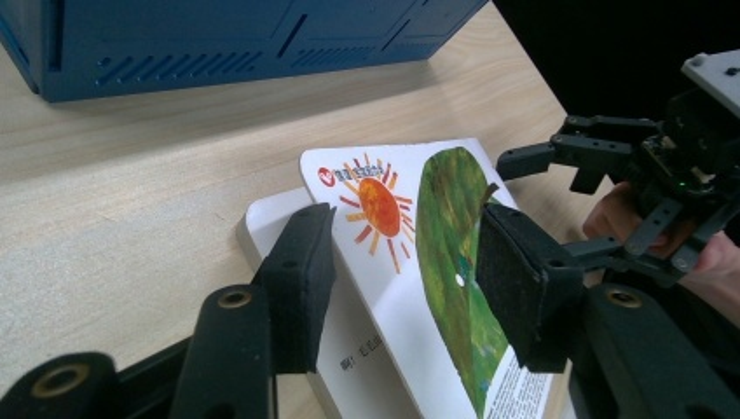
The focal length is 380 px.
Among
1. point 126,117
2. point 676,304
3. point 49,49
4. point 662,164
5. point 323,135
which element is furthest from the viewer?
point 676,304

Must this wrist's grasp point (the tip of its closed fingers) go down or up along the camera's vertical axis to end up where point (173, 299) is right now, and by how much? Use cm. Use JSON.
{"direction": "down", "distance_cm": 2.1}

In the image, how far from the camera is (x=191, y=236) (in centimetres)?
12.7

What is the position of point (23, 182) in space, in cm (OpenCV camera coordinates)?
(-9.7, -0.7, 10.5)

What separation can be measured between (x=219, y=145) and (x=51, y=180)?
5.5 cm

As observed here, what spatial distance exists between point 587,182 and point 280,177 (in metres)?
0.248

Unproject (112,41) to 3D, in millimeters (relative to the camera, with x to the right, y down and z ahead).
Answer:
(-74, -49, 109)

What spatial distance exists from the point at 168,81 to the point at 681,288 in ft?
1.570

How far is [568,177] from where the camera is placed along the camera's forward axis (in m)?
0.393

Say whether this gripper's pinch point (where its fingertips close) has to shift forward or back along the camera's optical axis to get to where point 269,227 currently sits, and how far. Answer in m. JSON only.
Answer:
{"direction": "forward", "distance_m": 0.029}

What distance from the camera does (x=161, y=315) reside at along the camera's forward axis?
112mm

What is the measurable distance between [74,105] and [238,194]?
0.058m

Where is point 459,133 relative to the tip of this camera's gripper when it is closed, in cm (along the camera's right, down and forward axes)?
(5.8, -6.3, 17.1)

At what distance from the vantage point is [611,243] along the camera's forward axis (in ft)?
0.669

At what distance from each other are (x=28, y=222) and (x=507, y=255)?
0.124 m

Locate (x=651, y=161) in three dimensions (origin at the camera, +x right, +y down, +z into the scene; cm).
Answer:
(17.5, -2.9, 23.1)

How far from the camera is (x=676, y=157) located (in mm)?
227

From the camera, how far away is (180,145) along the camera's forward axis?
139 millimetres

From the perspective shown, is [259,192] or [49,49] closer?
[49,49]

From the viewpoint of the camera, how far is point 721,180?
0.693ft

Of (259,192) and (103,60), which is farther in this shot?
(259,192)

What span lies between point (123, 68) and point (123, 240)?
2.18 inches

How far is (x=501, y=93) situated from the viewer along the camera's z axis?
0.379 m

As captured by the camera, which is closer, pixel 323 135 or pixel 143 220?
pixel 143 220

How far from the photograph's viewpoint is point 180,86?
0.482 feet

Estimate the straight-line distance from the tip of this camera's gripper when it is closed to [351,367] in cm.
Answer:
5.8

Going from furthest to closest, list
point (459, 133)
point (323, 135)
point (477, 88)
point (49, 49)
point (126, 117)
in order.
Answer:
point (477, 88) → point (459, 133) → point (323, 135) → point (126, 117) → point (49, 49)
